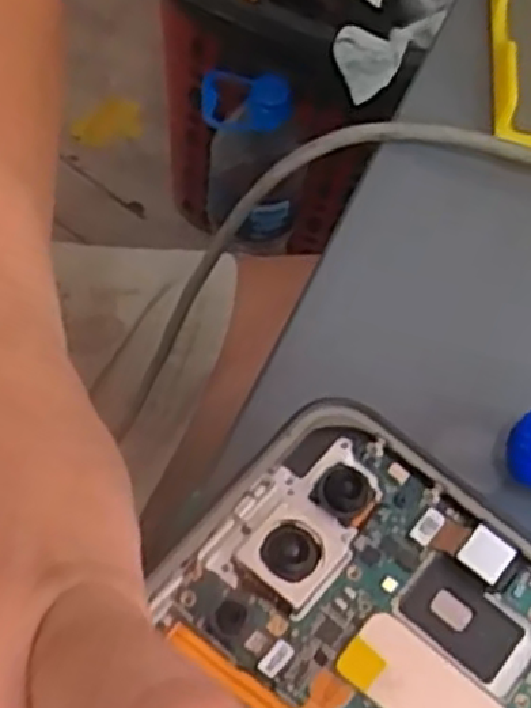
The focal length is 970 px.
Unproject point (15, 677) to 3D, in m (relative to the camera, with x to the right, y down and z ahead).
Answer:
(-0.027, 0.035, 0.101)

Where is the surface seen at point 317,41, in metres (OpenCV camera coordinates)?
(0.039, -0.232, 0.748)

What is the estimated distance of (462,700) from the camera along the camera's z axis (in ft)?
0.474

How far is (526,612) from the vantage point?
6.06 inches

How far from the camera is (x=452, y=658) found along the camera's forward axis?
0.148 metres

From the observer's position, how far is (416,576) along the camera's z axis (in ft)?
0.502

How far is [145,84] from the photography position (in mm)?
1121

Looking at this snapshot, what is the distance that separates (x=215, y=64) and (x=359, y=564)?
729 mm

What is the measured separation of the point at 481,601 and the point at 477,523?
1.3cm

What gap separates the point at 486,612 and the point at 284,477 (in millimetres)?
40

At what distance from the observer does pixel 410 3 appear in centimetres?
78.4

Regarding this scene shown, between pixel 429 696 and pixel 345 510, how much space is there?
3.2 centimetres

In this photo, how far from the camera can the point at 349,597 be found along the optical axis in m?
0.150

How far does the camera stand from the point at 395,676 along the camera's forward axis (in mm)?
144

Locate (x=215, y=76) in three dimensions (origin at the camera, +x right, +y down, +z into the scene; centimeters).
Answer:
(-4.0, -22.1, 80.1)

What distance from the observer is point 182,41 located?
84.9cm
